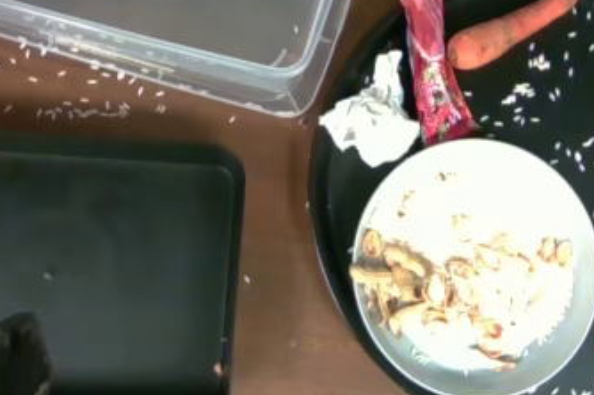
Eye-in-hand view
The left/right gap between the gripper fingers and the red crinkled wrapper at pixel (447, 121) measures 9 centimetres right.
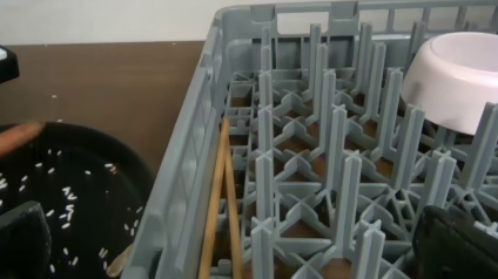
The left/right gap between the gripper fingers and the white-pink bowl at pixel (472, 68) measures 20 centimetres right.
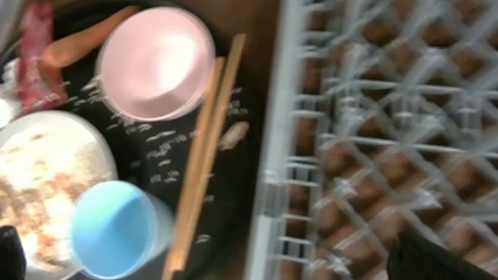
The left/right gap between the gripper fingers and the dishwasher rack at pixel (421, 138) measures 20 centimetres right.
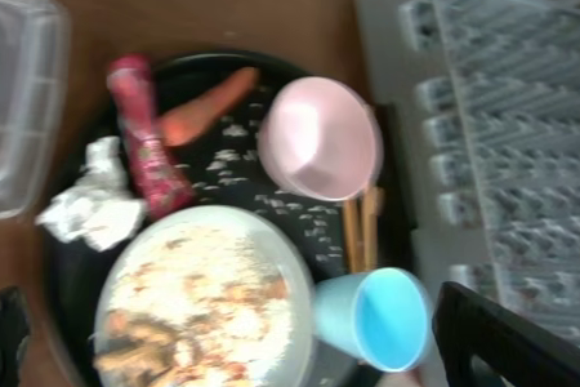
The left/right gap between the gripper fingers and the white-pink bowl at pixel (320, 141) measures 9 centimetres right.
